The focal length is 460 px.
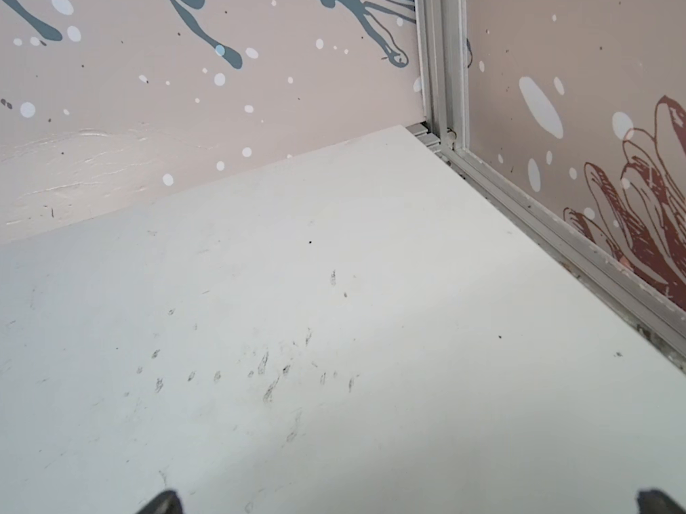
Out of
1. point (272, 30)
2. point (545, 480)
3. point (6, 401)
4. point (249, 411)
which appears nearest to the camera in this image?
point (545, 480)

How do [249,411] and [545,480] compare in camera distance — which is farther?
[249,411]

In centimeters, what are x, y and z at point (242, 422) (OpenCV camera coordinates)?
(-5.0, 7.9, 24.5)

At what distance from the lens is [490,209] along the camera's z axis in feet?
1.148

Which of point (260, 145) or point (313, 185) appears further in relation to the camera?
point (260, 145)

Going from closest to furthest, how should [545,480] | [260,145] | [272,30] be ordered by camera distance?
[545,480], [272,30], [260,145]

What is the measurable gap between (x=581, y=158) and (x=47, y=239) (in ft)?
1.486

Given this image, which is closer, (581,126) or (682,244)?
(682,244)

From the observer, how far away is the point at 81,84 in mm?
446

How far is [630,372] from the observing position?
223 millimetres

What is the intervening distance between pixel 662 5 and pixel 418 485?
296 millimetres

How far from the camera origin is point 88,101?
45.2cm

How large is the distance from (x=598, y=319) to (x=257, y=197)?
11.54 inches

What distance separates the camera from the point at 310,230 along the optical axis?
370 millimetres

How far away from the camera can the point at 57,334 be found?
0.322 m

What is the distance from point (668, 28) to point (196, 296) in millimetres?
346

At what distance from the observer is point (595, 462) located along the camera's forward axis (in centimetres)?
19.4

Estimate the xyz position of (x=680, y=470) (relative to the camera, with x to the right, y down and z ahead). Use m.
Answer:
(0.149, 0.088, 0.184)

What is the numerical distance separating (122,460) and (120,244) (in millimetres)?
198

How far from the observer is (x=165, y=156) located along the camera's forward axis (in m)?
0.485

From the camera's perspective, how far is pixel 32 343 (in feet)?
1.043

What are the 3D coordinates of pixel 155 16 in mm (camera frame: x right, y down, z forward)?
(-164, -201, 433)

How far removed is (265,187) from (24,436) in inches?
9.55
